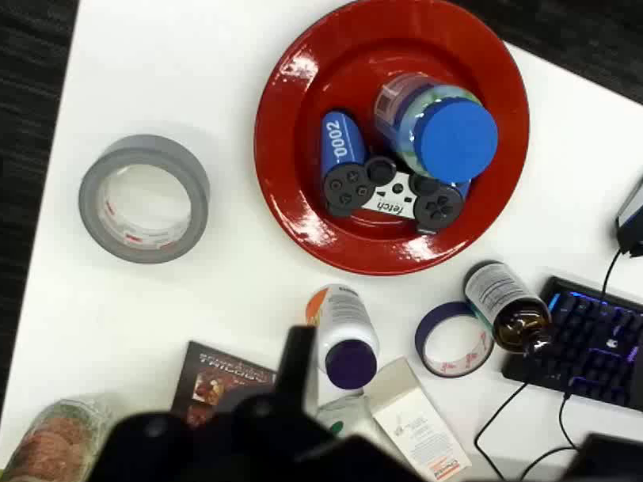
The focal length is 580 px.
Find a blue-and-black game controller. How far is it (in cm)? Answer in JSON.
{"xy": [397, 196], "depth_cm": 52.4}
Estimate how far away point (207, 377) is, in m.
0.58
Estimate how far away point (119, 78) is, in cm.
48.0
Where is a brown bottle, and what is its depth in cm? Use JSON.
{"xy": [501, 296], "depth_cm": 57.1}
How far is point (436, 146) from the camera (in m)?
0.42
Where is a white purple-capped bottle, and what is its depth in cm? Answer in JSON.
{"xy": [344, 324], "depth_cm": 53.3}
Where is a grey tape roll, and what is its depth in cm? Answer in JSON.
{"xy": [141, 150], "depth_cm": 47.0}
